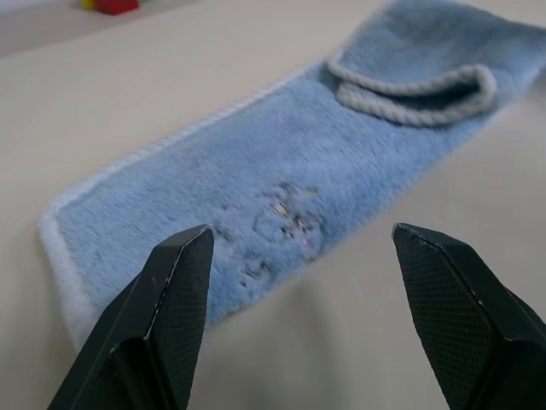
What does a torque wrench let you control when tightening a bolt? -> how much torque is applied
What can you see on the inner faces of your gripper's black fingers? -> They have a fine, grid-like texture.
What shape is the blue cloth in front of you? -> a long, narrow strip
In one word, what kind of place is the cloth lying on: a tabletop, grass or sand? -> tabletop
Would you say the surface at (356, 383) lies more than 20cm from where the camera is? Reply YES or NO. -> NO.
